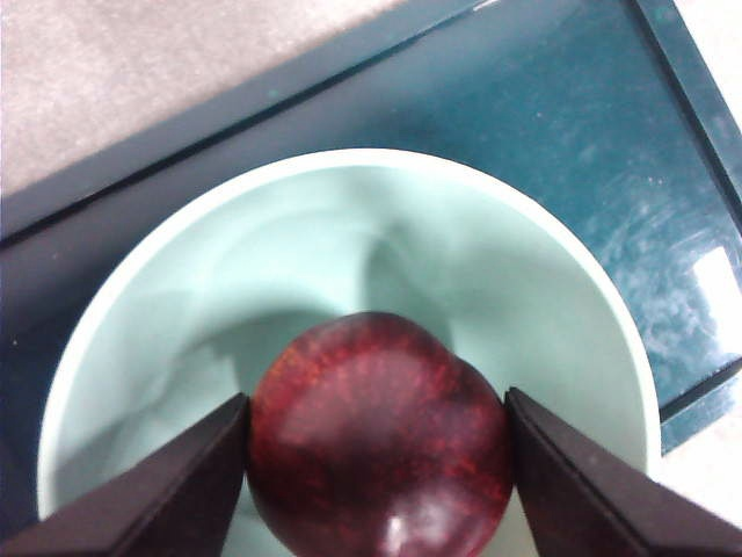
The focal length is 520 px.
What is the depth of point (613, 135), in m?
0.172
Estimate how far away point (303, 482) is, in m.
0.096
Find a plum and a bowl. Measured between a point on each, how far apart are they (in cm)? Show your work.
Plum: at (380, 435), depth: about 9.5 cm
Bowl: at (580, 291), depth: about 11.6 cm
Offset in the image plane: about 5.1 cm
Depth offset = 11.6 - 9.5 = 2.1 cm
Distance = sqrt(offset in the image plane^2 + depth offset^2) = sqrt(5.1^2 + 2.1^2) = 5.5 cm
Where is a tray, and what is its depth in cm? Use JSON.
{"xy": [580, 128], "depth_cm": 17.1}
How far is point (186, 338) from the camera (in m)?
0.136
